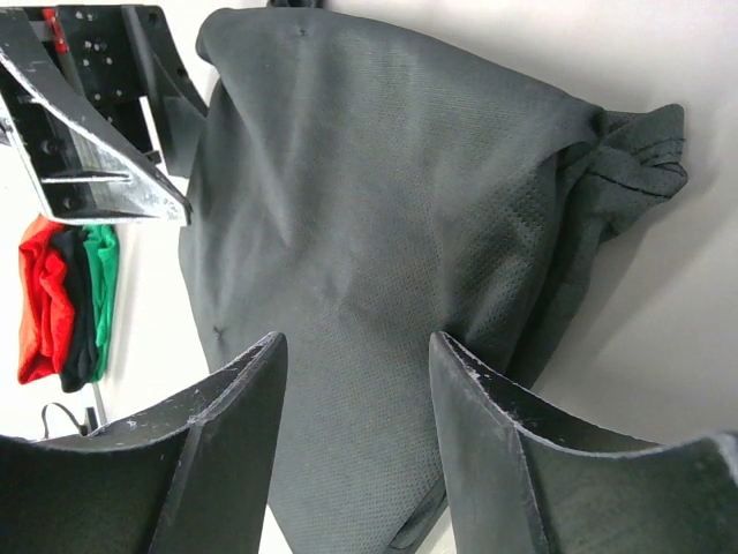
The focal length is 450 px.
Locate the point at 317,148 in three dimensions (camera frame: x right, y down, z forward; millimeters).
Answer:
(-20, -52, 179)

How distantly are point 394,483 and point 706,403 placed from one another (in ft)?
0.307

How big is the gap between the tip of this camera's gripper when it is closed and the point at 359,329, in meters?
0.015

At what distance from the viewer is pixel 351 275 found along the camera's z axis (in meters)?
0.168

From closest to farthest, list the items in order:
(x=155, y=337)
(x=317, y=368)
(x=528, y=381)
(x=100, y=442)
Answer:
1. (x=100, y=442)
2. (x=528, y=381)
3. (x=317, y=368)
4. (x=155, y=337)

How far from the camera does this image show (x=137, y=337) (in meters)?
0.499

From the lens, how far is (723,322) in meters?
0.099

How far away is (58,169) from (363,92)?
17.7cm

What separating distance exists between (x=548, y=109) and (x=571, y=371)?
0.071m

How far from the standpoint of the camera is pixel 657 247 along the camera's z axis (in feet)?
0.359

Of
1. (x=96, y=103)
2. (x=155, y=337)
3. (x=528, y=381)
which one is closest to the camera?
(x=528, y=381)

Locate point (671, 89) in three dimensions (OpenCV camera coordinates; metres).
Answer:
(0.073, -0.046, 0.107)

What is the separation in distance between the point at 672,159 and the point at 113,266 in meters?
0.620

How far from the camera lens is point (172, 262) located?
404mm

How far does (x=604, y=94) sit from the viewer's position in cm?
11.9

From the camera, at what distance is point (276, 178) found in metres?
0.195

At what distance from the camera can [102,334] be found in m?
0.605

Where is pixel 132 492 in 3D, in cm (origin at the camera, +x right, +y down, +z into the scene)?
(-2.6, 2.4, 5.0)

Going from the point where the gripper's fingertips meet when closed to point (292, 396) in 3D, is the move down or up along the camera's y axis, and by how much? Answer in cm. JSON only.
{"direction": "down", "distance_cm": 2.8}

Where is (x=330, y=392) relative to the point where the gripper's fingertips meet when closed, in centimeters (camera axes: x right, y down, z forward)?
(-1.1, 2.3, 2.4)

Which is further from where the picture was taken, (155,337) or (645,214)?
(155,337)

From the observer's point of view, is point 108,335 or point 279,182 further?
point 108,335

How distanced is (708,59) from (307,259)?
13.8 cm

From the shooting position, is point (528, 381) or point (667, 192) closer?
point (667, 192)

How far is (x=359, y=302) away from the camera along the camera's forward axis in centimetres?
16.5

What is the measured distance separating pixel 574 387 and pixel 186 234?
22.6cm

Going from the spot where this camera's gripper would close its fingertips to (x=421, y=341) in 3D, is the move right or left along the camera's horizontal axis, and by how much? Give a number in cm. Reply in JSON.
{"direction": "right", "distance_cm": 2.1}
